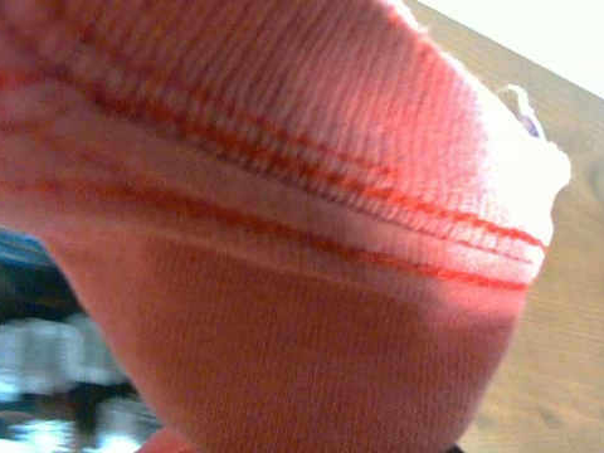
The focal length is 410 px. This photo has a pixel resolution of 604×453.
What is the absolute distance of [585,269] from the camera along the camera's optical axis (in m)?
0.391

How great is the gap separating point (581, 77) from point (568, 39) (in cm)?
6.8

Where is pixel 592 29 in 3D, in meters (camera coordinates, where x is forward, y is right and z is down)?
(0.331, 0.253, -0.172)

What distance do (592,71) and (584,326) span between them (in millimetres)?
259

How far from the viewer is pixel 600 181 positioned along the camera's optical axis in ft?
1.339

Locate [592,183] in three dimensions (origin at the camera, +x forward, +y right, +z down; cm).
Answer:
(40.3, 30.7, -4.6)

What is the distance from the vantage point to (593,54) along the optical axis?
0.359 m

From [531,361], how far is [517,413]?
4.7 cm

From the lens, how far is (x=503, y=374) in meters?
0.342

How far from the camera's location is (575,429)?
0.371 metres

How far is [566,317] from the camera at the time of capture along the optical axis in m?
0.377

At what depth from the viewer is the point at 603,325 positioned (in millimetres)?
396

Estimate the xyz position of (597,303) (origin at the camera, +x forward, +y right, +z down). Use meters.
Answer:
(0.395, 0.307, 0.081)

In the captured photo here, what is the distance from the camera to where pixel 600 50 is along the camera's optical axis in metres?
0.354

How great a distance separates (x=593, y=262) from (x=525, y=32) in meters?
0.241

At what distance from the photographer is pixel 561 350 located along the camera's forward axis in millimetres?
371

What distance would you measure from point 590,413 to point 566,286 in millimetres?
132
